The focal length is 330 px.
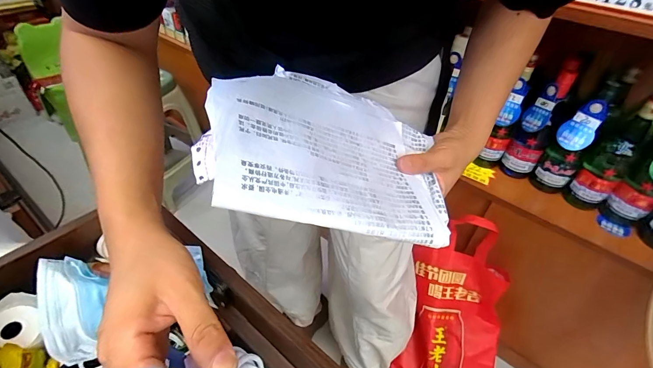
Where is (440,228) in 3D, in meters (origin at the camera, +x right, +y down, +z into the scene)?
(0.107, 0.041, 0.310)

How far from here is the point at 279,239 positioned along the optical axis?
69.5 cm

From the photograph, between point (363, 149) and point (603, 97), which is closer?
point (363, 149)

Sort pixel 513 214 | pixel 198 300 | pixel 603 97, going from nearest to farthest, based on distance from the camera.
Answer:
pixel 198 300 → pixel 603 97 → pixel 513 214

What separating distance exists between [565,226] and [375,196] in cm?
60.7

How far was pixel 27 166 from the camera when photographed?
5.147 feet

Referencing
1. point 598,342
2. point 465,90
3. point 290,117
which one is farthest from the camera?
point 598,342

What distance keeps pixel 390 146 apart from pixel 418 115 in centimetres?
15.9

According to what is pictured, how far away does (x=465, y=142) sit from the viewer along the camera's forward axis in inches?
15.10

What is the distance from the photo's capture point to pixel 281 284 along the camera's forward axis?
0.762 metres

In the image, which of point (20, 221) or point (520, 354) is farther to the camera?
point (520, 354)

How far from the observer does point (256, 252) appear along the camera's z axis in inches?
27.44

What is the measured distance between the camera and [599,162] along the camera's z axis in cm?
64.1

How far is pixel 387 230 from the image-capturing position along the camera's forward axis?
275mm

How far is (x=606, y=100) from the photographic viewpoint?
0.592 m

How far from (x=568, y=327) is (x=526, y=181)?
436 mm

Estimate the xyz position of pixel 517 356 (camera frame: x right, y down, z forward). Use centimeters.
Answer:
(58.8, 53.0, 102.3)

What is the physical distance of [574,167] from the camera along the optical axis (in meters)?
0.673

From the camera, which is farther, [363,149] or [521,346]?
[521,346]

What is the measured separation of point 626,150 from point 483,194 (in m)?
0.255

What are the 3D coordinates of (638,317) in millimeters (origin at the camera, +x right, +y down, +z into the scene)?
(618, 264, 659)

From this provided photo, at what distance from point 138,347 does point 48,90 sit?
5.731ft

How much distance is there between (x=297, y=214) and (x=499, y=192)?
657mm
